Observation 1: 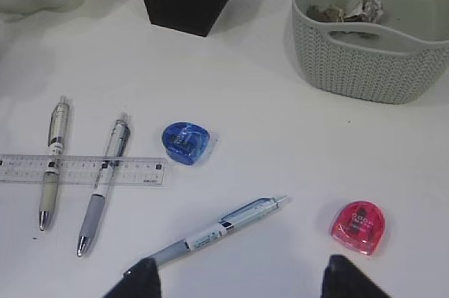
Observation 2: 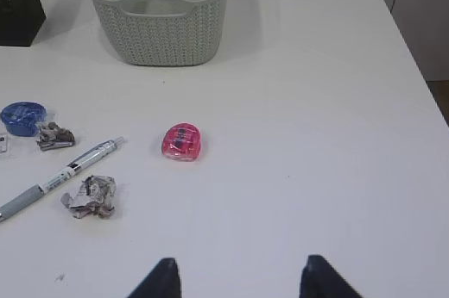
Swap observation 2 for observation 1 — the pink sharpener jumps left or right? right
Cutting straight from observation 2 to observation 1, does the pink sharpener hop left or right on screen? right
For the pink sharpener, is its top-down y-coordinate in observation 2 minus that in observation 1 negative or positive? negative
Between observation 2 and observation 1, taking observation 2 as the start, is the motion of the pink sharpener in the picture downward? yes
